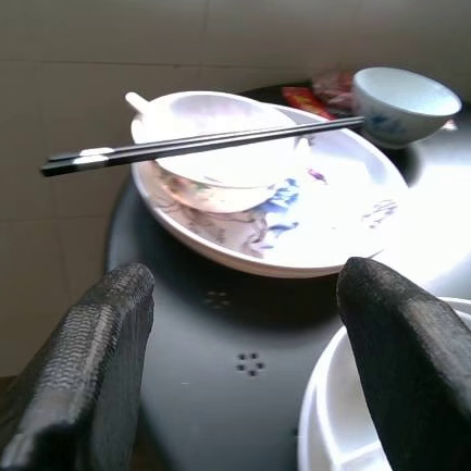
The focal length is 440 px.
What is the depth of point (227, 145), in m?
0.312
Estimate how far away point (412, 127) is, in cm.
41.4
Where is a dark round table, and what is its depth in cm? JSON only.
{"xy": [219, 351], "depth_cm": 25.8}
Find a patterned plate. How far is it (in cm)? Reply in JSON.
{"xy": [317, 214], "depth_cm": 34.9}
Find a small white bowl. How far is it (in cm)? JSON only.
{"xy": [230, 169], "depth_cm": 31.5}
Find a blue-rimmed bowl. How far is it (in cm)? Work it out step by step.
Position in the image: (404, 100)
Endpoints: (354, 108), (460, 108)
Size in the image = 460 - 354 = 106 px
Actual size ≈ 9.8 cm
Depth = focal length · actual size / size in the image = 440 · 9.8 / 106 = 40.7 cm
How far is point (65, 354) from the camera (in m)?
0.064
